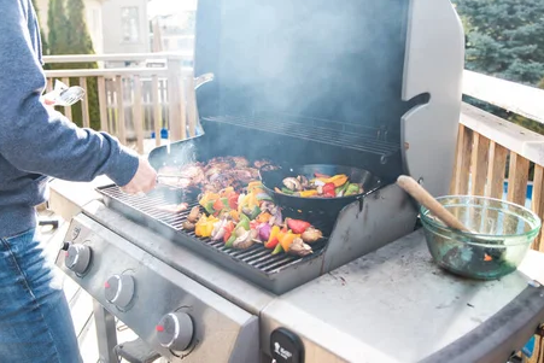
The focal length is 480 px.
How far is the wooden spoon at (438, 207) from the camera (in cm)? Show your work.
Edges: (400, 175), (466, 232)
Actual size across the view ~ 20.5 cm
Apparent size = sqrt((466 - 400)**2 + (232 - 175)**2) = 87 px
Depth = focal length * actual size / apparent size = 480 * 20.5 / 87 = 113.1 cm
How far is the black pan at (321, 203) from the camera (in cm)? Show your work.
Edges: (270, 193), (381, 184)
Actual size across the view ~ 32.6 cm
Apparent size = sqrt((381 - 270)**2 + (193 - 184)**2) = 111 px
Depth = focal length * actual size / apparent size = 480 * 32.6 / 111 = 141.0 cm
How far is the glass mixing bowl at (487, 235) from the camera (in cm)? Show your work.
Edges: (422, 227), (541, 227)
Actual size across the view ~ 27.5 cm
Apparent size = 541 - 422 = 119 px
Depth = focal length * actual size / apparent size = 480 * 27.5 / 119 = 110.9 cm
